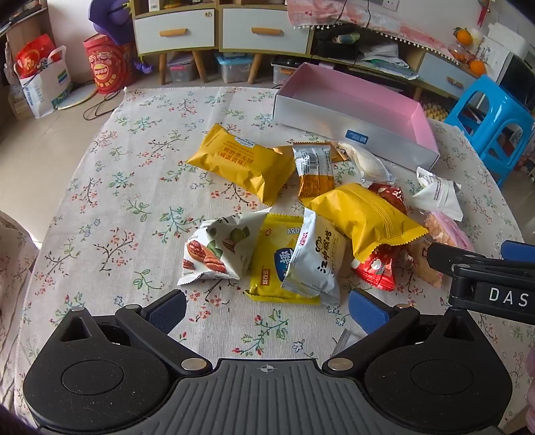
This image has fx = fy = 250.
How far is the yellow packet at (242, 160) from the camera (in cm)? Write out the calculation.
Real size ≈ 5.0 cm
Endpoints: (231, 182), (252, 142)
Apparent size = √((252 − 231)² + (182 − 142)²) = 45 px
Depth = focal length × real size / apparent size = 250 × 5.0 / 45 = 27.8 cm
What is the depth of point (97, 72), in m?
0.875
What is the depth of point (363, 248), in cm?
19.1
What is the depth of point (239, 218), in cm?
20.2
